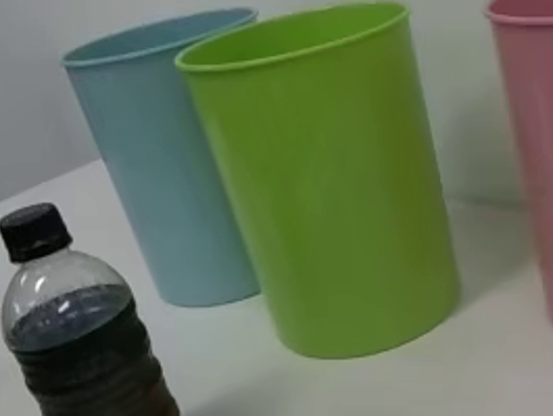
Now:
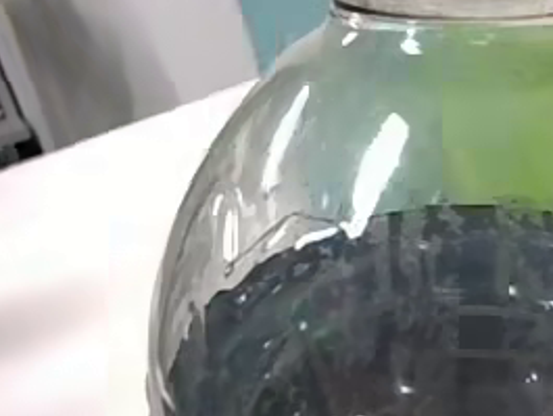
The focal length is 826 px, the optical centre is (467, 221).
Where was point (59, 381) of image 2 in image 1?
out of view
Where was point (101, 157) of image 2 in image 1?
out of view
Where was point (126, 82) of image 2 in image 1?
out of view
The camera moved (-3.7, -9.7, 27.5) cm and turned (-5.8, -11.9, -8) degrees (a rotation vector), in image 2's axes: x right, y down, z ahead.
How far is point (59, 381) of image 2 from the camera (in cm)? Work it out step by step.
Same point in image 1: out of view, so can't triangulate
Depth: about 49.6 cm
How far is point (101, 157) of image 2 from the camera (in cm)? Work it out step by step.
Same point in image 1: out of view, so can't triangulate
Depth: about 84.4 cm
